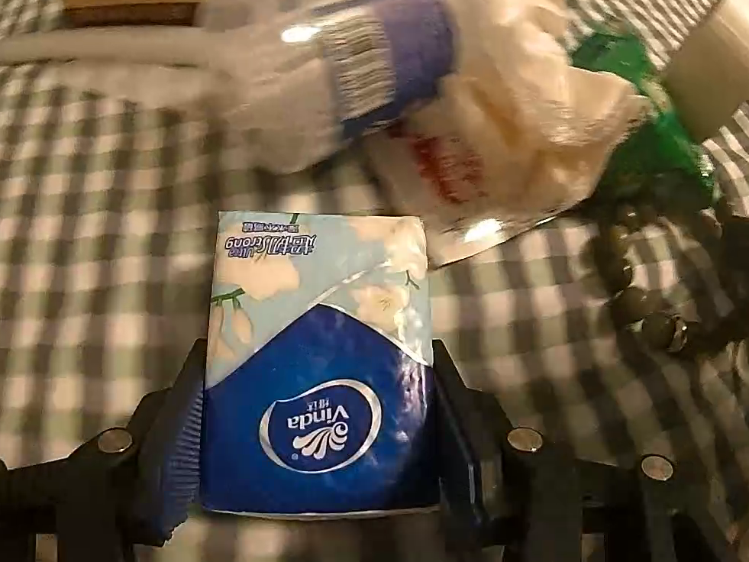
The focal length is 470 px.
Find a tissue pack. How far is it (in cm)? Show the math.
Position in the image: (320, 337)
Opposite edges: (207, 364), (430, 364)
Span in pixels = 430 - 207 = 223 px
Actual span ≈ 4.9 cm
Depth = focal length * actual span / span in pixels = 470 * 4.9 / 223 = 10.3 cm
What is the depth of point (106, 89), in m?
0.168
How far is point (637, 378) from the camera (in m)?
0.102
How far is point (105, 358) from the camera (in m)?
0.110
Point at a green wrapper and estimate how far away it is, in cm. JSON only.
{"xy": [660, 155], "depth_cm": 12.0}
